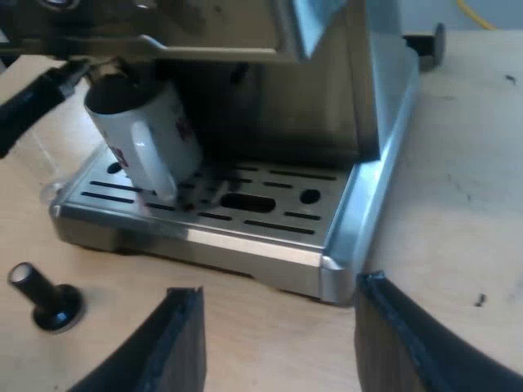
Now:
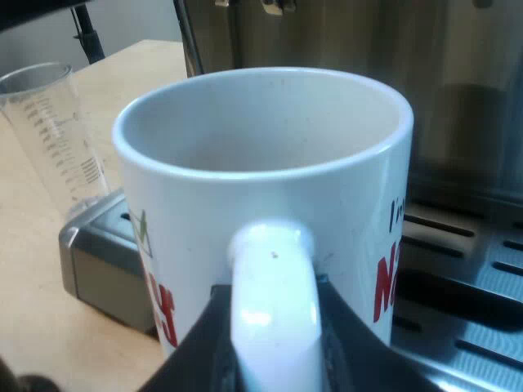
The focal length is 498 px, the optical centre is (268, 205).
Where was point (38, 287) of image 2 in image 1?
[42, 243]
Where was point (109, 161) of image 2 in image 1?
[55, 152]
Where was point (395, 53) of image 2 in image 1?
[203, 86]
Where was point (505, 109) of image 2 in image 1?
[259, 107]
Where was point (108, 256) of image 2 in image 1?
[82, 217]
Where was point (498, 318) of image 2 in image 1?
[266, 205]
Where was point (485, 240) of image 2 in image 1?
[264, 170]
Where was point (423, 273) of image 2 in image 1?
[236, 192]
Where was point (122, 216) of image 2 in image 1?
[83, 194]
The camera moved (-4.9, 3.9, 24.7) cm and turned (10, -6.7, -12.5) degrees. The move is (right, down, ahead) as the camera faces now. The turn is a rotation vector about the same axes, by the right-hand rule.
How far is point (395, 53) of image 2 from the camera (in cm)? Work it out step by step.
Match in image 1: (203, 86)
Lens distortion: small
Corrected for the turn = (203, 86) rotated by (-10, 6.7, 12.5) degrees = (279, 170)
Parallax in y = 170 - 53 = 117 px
Pixels from centre = 170 - 205 = -35 px
Depth = (focal length * move down - pixels from centre * move ahead) / parallax = (498 * 3.9 - (-35) * 24.7) / 117 = (1942.2 - (-864.5)) / 117 = 2806.7 / 117 = 24.0 cm
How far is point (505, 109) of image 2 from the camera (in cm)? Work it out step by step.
Match in image 1: (259, 107)
Lens distortion: small
Corrected for the turn = (259, 107) rotated by (-10, 6.7, 12.5) degrees = (329, 201)
Parallax in x = 329 - 505 = -176 px
Pixels from centre = 329 - 268 = 61 px
Depth = (focal length * move right - pixels from centre * move ahead) / parallax = (498 * (-4.9) - 61 * 24.7) / (-176) = (-2440.2 - 1506.7) / (-176) = -3946.9 / (-176) = 22.4 cm
